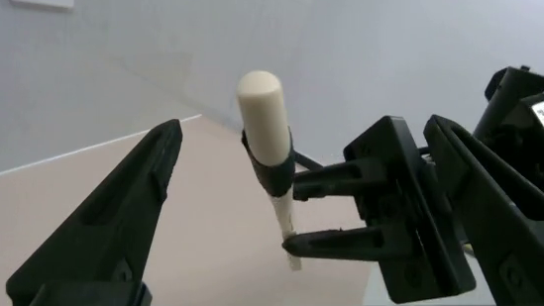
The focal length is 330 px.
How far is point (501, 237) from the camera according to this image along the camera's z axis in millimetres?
87

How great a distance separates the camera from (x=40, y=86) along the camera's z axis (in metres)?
0.50

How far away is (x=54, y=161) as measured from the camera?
60.0cm

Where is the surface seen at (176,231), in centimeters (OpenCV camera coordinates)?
(-16.0, 13.2, 55.3)

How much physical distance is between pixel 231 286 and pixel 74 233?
47.2cm

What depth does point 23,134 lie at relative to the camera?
53.0cm

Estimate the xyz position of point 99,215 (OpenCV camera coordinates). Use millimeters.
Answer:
(-46, 17, 88)

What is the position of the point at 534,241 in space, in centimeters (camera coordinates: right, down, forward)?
(6.2, 2.1, 7.4)

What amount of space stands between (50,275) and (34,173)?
0.61 m

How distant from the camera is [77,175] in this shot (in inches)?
23.41

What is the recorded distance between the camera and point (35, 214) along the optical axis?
1.623ft

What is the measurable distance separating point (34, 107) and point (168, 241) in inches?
11.73

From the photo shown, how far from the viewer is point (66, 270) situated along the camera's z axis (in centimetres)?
7.1

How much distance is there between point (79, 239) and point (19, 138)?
1.901 feet

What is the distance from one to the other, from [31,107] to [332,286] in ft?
2.02

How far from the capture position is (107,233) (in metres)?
0.08

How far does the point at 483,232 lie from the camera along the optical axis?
3.74 inches

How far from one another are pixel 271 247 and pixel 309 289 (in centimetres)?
10.6
